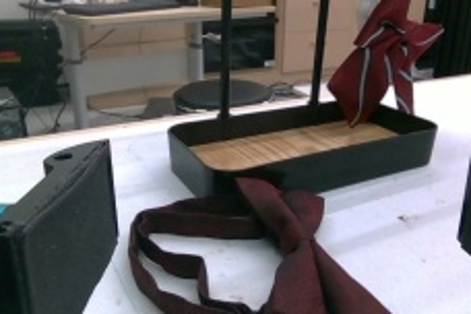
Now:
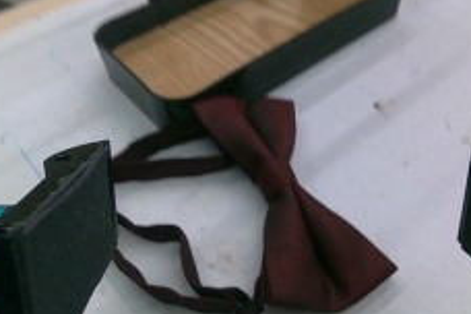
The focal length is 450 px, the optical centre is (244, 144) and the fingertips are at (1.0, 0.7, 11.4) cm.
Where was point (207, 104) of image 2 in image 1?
[248, 180]
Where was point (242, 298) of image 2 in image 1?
[245, 311]
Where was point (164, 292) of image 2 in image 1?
[172, 298]
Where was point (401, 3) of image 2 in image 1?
[433, 155]
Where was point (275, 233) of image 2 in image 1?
[287, 269]
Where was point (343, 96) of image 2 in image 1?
[371, 207]
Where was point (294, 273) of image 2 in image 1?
[299, 301]
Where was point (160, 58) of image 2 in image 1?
[216, 158]
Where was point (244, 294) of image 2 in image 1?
[248, 308]
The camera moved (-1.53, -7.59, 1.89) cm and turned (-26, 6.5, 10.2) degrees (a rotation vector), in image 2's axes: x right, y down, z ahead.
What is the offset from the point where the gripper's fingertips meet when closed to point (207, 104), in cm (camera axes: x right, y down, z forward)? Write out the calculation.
In image 1: (248, 180)
Lens distortion: small
Without the rotation = (248, 180) rotated by (26, -6.5, -10.2) degrees = (182, -29)
Disparity in y = -29 − 104 = -133 px
Pixels from centre = -29 − 144 = -173 px
Depth = (focal length × move down − pixels from centre × move ahead) ÷ disparity = (450 × (-7.59) − (-173) × 1.89) ÷ (-133) = (-3415.5 − (-326.97)) ÷ (-133) = -3088.53 ÷ (-133) = 23.2 cm
Right of the camera = (x − centre x) × depth ÷ focal length = (207 − 244) × 23.2 ÷ 450 = -1.9 cm
Down from the camera = (y − centre y) × depth ÷ focal length = (104 − 144) × 23.2 ÷ 450 = -2.1 cm
From the fingertips = (right, down, depth) − fingertips = (-1.9, -2.1, 23.2) − (1.0, 0.7, 11.4) = (-2.9, -2.8, 11.8) cm
Between the fingers? no
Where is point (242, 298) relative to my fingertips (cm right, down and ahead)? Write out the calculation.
In image 1: (245, 311)
Lens distortion: small
Without the rotation = (245, 311) rotated by (26, -6.5, -10.2) degrees = (205, 102)
Disparity in y = 102 − 298 = -196 px
Pixels from centre = 102 − 144 = -42 px
Depth = (focal length × move down − pixels from centre × move ahead) ÷ disparity = (450 × (-7.59) − (-42) × 1.89) ÷ (-196) = (-3415.5 − (-79.38)) ÷ (-196) = -3336.12 ÷ (-196) = 17.0 cm
Right of the camera = (x − centre x) × depth ÷ focal length = (242 − 244) × 17.0 ÷ 450 = -0.1 cm
Down from the camera = (y − centre y) × depth ÷ focal length = (298 − 144) × 17.0 ÷ 450 = 5.8 cm
From the fingertips = (right, down, depth) − fingertips = (-0.1, 5.8, 17.0) − (1.0, 0.7, 11.4) = (-1.1, 5.1, 5.6) cm
Between the fingers? no
